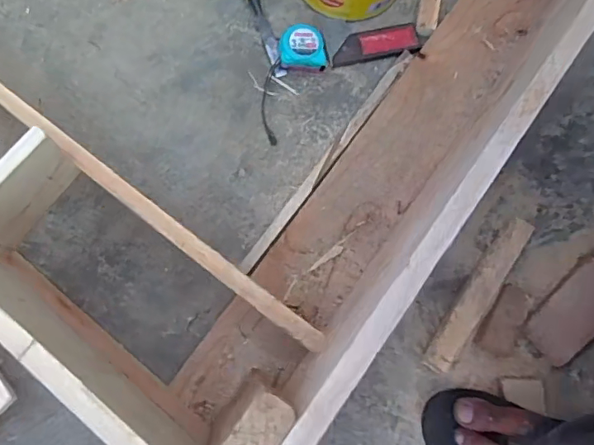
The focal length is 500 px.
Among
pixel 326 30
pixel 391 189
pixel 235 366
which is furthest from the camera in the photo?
pixel 326 30

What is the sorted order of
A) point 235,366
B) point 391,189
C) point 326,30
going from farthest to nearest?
point 326,30 > point 391,189 > point 235,366

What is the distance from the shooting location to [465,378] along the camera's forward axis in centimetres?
60.8

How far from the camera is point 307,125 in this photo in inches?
25.76

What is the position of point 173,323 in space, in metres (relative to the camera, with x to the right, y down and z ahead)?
(-0.150, 0.120, 0.591)

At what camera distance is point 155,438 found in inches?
13.82

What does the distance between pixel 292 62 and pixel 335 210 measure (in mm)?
203

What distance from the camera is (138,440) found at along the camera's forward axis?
336 millimetres

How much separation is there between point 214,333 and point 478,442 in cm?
29.4

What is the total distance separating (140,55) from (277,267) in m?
0.348

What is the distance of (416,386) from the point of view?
606 millimetres

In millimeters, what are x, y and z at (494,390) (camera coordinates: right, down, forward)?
(208, 179, 600)

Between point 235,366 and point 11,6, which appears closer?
point 235,366

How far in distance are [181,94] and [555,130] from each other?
485mm

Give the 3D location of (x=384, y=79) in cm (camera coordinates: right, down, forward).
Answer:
(11.1, -19.0, 66.5)

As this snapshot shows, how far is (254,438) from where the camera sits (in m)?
0.345

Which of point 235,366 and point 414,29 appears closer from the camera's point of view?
point 235,366

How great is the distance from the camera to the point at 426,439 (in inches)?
23.25

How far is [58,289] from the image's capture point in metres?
0.565

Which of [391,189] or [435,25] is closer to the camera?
[391,189]

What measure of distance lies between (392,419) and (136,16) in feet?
2.001

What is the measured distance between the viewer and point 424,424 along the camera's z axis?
594mm

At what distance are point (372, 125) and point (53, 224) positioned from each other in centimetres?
41.9
